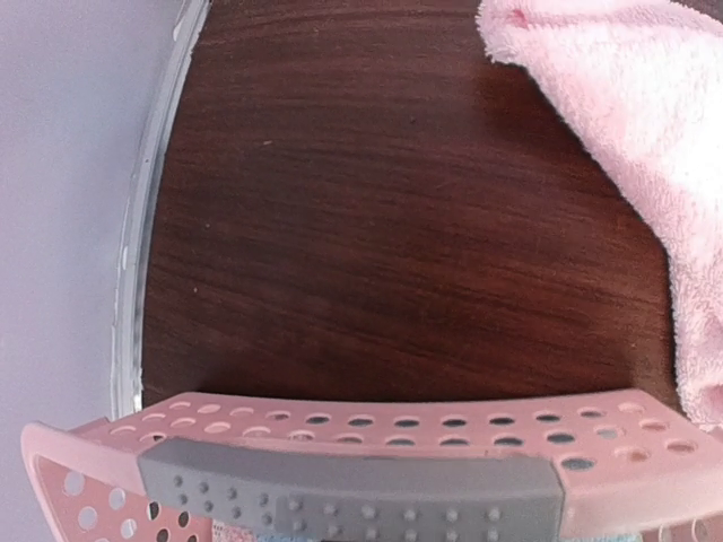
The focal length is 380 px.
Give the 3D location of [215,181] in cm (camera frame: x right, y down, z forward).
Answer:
(-6.6, -4.3, 14.7)

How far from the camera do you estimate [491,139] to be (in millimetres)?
124

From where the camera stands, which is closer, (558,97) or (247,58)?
(558,97)

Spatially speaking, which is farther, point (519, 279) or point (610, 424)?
point (519, 279)

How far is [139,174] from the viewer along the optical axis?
0.567 feet

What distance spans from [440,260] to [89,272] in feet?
0.659

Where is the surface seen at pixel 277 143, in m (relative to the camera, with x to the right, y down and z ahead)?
(-0.037, -0.055, 0.141)

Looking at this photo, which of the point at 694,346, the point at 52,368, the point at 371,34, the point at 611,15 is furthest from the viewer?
the point at 52,368

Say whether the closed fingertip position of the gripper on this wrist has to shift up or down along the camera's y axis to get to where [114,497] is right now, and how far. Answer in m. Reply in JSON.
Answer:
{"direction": "down", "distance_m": 0.022}

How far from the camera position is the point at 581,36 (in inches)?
3.12

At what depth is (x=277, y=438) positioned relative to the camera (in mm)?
94

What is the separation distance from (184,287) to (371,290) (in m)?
0.084

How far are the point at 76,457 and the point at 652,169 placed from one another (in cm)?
17.7

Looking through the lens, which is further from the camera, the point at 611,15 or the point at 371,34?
the point at 371,34

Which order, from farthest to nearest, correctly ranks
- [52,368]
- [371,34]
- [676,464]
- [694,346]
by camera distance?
[52,368] > [371,34] > [694,346] > [676,464]

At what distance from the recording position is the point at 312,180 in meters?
0.138

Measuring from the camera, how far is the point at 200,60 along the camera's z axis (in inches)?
5.80

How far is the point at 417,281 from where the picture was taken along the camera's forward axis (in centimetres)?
13.3

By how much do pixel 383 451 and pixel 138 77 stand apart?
0.804 feet

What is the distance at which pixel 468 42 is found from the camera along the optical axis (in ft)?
0.401

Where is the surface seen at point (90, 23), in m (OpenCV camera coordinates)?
(-0.154, -0.143, 0.136)

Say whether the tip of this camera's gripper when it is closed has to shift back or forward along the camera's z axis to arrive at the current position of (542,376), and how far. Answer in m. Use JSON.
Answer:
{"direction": "forward", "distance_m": 0.032}

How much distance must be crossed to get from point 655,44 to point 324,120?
4.61 inches

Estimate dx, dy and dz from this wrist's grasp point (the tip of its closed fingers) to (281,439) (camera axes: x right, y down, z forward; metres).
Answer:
(-0.025, -0.011, 0.000)

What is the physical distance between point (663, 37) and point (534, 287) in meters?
0.093

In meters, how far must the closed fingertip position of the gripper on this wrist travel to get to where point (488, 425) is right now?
0.034

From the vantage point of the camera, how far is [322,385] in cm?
14.3
